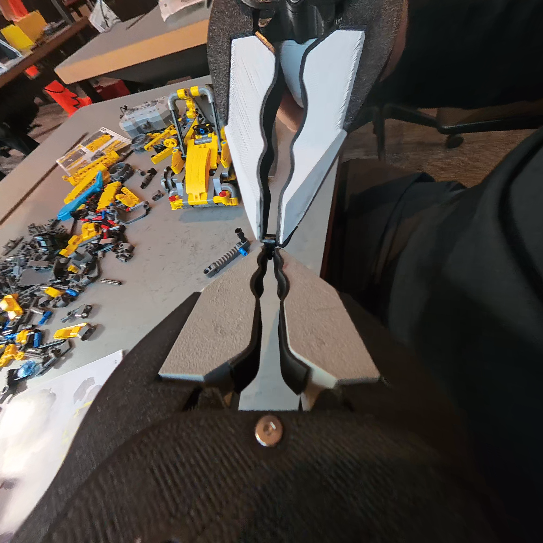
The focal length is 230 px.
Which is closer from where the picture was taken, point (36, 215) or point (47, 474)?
point (47, 474)

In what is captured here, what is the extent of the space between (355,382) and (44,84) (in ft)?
7.840

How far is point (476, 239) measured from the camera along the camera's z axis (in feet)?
0.429

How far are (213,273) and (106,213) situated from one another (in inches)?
9.05

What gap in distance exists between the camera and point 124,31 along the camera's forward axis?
0.599 m

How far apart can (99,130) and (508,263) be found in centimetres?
72.9

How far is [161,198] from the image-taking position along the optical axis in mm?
321

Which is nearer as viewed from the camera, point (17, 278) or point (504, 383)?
point (504, 383)

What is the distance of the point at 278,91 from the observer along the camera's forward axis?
121 millimetres

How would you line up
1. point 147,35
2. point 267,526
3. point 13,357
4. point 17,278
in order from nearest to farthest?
point 267,526 → point 13,357 → point 17,278 → point 147,35

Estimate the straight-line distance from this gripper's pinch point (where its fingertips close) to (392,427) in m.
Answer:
0.115

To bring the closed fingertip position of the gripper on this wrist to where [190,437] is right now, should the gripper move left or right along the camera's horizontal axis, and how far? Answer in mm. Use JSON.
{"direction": "left", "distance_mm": 17}

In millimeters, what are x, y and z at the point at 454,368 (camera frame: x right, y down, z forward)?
(102, 55, 128)

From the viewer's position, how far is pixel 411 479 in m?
0.043

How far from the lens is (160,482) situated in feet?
0.140

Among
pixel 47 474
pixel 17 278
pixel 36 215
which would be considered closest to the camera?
pixel 47 474

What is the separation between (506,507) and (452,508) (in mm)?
118

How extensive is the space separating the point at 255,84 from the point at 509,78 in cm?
24.8

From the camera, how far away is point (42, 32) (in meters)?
1.551

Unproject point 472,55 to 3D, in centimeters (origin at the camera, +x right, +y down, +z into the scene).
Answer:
(16.7, -17.9, 18.9)

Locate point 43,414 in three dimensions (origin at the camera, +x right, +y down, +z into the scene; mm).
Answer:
(-201, 126, 201)

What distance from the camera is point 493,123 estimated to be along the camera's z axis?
275 mm

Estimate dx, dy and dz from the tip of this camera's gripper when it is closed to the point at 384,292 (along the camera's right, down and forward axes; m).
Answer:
(0.115, 0.036, 0.080)

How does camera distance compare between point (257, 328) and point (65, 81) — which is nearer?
point (257, 328)

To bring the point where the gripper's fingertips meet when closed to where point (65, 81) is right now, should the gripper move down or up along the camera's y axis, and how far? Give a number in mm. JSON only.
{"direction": "up", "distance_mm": 494}

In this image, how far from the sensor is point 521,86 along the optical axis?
8.19 inches

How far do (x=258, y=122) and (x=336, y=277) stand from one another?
0.220m
